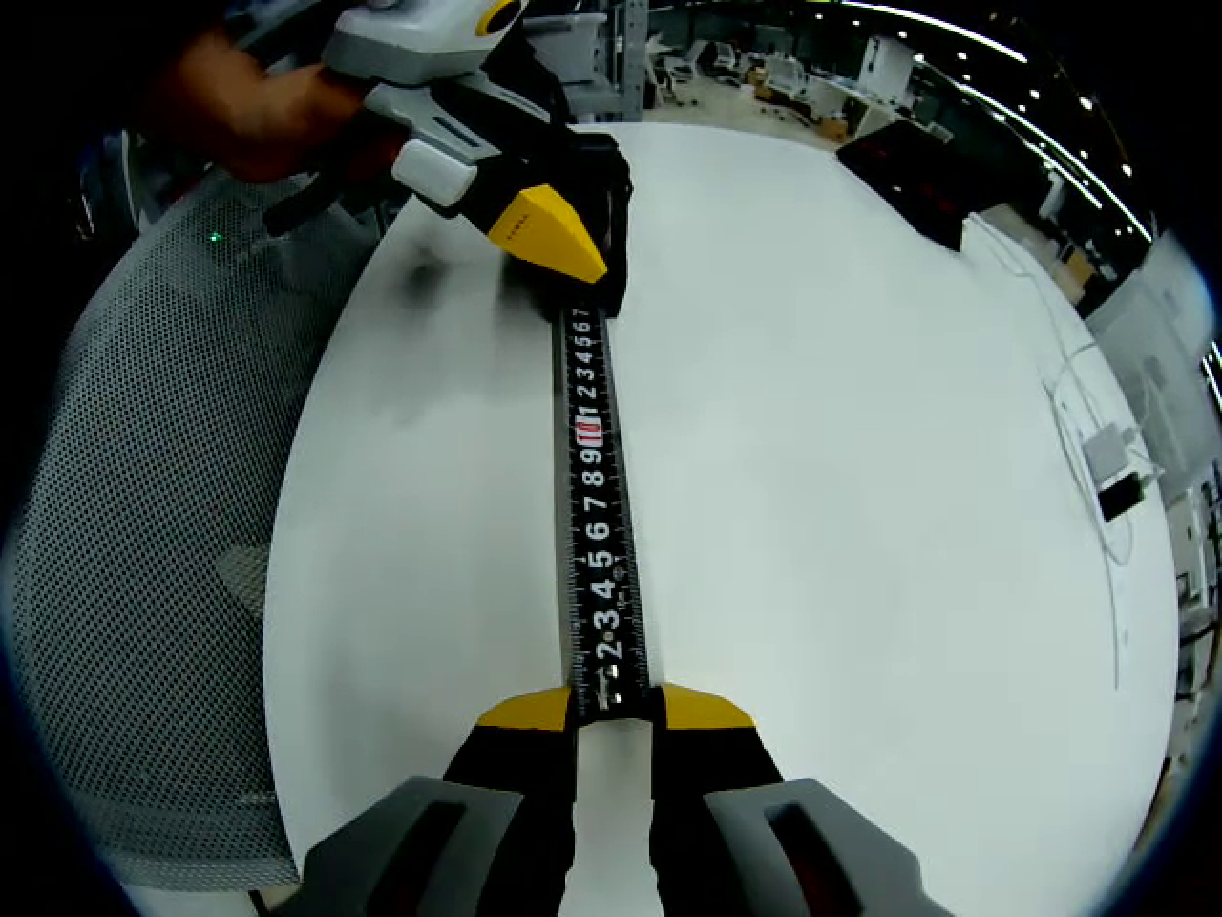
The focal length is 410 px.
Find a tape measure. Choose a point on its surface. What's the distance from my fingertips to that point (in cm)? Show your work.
Where the fingertips would meet: at (626, 670), depth ≈ 12.5 cm
Tape measure: at (608, 667), depth ≈ 10.8 cm
Forward = object depth - fingertip depth = 10.8 - 12.5 = -1.7 cm
Right of the fingertips ≈ -0.6 cm
Down from the fingertips ≈ -1.0 cm
Straight-line distance = √(forward² + right² + down²) = √((-1.7)² + (-0.6)² + (-1.0)²) = 2.1 cm
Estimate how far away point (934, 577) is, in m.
0.137
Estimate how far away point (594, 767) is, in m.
0.114
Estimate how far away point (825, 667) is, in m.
0.126
